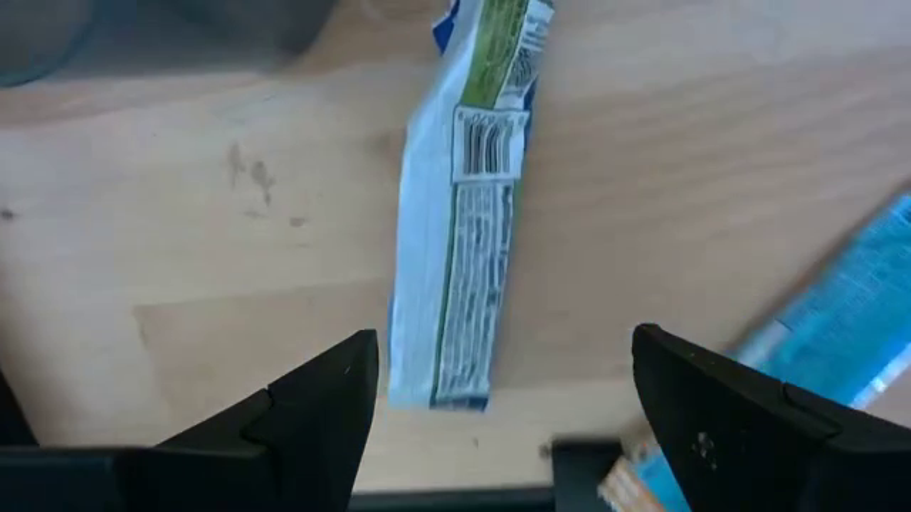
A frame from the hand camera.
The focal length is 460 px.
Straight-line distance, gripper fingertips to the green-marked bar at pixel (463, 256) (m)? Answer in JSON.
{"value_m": 0.028}

